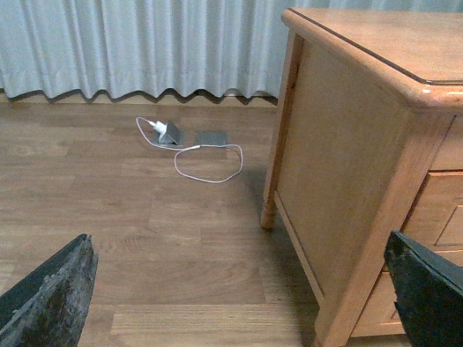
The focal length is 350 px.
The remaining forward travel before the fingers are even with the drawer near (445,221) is 247 mm.
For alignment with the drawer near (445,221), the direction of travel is right.
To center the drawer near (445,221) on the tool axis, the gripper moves 275 mm right and 177 mm down.
